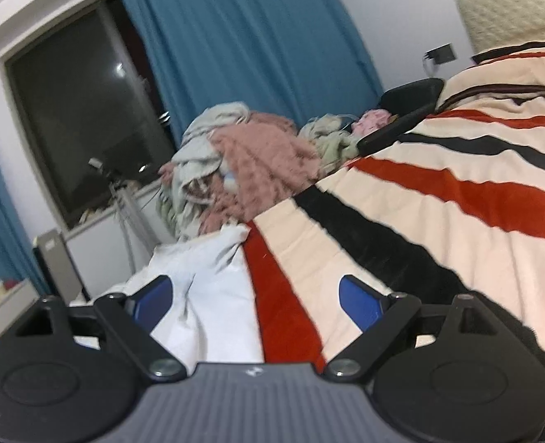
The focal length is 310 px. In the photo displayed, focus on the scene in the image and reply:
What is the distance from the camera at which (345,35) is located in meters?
1.81

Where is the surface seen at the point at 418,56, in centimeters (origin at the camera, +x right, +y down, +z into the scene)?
(87.2, -95.3, 145.3)

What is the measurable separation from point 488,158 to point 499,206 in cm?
20.4

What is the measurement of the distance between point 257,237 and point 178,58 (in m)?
1.43

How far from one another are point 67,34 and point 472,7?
2.41 metres

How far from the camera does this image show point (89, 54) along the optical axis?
5.127ft

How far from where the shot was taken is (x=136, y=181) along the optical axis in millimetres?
1801

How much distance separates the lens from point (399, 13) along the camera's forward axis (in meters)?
1.34

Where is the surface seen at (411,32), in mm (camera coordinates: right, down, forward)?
(818, -1069, 1369)

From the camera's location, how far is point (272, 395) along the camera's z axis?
51mm

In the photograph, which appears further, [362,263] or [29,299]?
[29,299]

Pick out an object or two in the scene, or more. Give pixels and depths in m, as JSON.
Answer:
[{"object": "striped bed", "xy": [457, 199], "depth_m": 0.467}]

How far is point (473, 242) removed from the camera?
1.187 feet

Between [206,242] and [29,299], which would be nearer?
[206,242]

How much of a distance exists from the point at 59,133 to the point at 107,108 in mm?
391

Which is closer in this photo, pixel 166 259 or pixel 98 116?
pixel 166 259

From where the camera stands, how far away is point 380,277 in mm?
422

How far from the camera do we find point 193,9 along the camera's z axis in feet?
5.07
